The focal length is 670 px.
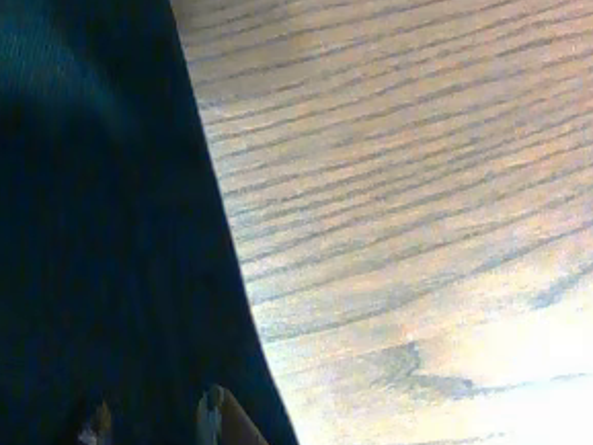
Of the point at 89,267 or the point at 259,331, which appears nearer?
the point at 89,267

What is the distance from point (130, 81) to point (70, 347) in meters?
0.071

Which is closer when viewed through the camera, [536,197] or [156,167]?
[156,167]

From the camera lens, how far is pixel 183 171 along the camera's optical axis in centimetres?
16.0

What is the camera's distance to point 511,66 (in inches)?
7.42

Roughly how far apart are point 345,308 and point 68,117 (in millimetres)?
106

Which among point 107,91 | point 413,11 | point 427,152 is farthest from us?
point 427,152

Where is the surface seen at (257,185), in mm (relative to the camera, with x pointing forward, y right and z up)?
(178, -11, 10)

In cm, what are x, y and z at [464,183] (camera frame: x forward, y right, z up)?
(20.3, 4.6, 1.1)

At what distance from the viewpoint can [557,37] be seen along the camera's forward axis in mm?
189

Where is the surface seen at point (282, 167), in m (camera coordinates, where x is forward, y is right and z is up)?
(0.178, -0.004, 0.015)

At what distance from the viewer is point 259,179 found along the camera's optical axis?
0.177 metres

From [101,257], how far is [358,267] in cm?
7.9

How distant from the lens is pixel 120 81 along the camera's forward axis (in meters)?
0.145

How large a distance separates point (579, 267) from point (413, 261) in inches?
2.43

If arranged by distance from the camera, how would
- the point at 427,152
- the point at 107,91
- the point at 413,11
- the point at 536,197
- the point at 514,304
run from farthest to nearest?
the point at 514,304, the point at 536,197, the point at 427,152, the point at 413,11, the point at 107,91

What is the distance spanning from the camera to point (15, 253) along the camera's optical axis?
15.4 centimetres

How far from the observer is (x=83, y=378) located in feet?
0.556

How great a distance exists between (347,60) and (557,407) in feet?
0.563

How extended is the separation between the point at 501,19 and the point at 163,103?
0.292 feet

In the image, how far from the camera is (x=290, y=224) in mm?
188

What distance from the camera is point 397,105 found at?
18.1 cm

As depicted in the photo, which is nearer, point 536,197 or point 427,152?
point 427,152
